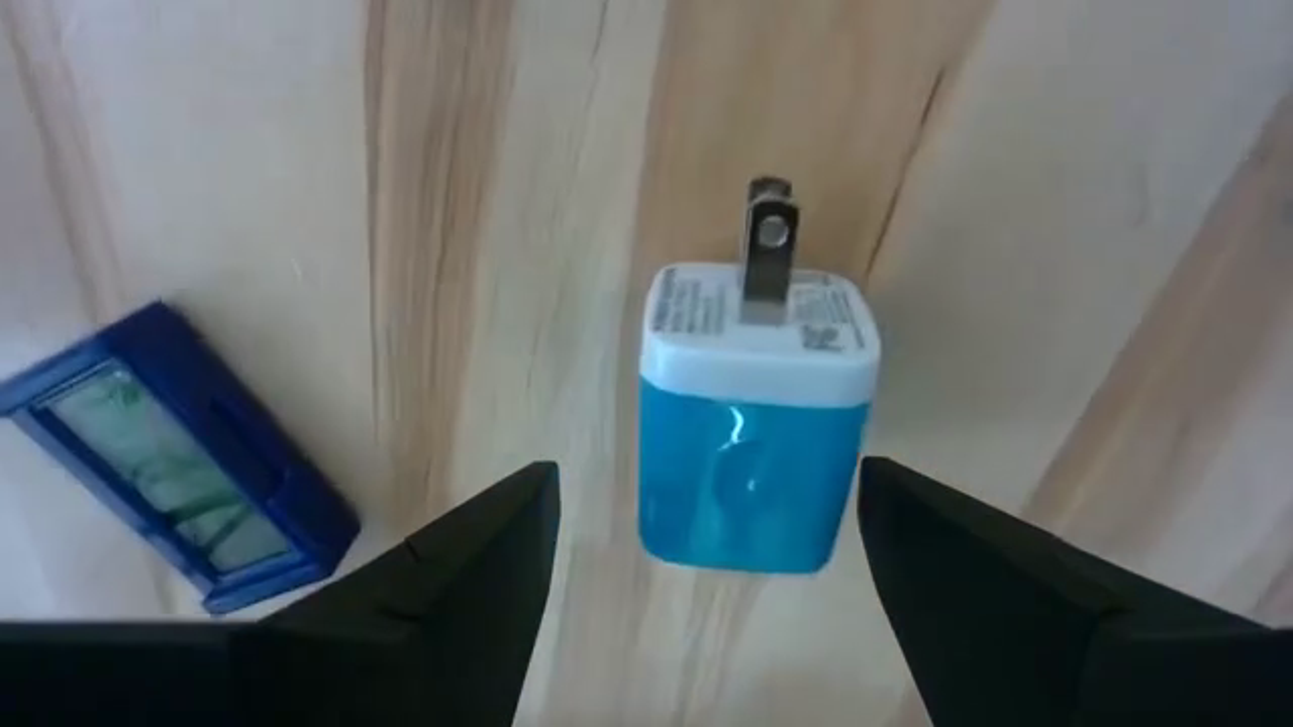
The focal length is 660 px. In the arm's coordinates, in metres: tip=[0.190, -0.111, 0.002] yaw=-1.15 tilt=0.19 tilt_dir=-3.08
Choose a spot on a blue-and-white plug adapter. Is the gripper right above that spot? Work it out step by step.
Blue-and-white plug adapter: at (760, 340)
Spot straight below the gripper: (712, 483)
Error right in the image ≈ 0.004 m
Error up in the image ≈ 0.032 m
Image right, in the arm's axes = (cos(yaw), sin(yaw)) = (cos(-1.15), sin(-1.15)) = (0.408, -0.913)
Image up, in the arm's axes = (-sin(yaw), cos(yaw)) = (0.913, 0.408)
Move = error right × image right + error up × image up = 0.004 × (0.408, -0.913) + 0.032 × (0.913, 0.408) = (0.031, 0.009) m
Goal = tip + move = (0.190, -0.111) + (0.031, 0.009) = (0.221, -0.102) m
Length of the move = √(0.031² + 0.009²) = 0.032 m
Lined up (within 0.02 m)? 0.032 ≥ 0.02, so no
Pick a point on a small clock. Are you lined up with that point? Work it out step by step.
Small clock: at (136, 406)
Spot straight below the gripper: (712, 483)
Error right in the image ≈ -0.105 m
Error up in the image ≈ 0.007 m
Image right, in the arm's axes = (cos(yaw), sin(yaw)) = (cos(-1.15), sin(-1.15)) = (0.408, -0.913)
Image up, in the arm's axes = (-sin(yaw), cos(yaw)) = (0.913, 0.408)
Move = error right × image right + error up × image up = -0.105 × (0.408, -0.913) + 0.007 × (0.913, 0.408) = (-0.036, 0.099) m
Goal = tip + move = (0.190, -0.111) + (-0.036, 0.099) = (0.154, -0.012) m
Length of the move = √((-0.036)² + 0.099²) = 0.105 m
Lined up (within 0.02 m)? 0.105 ≥ 0.02, so no
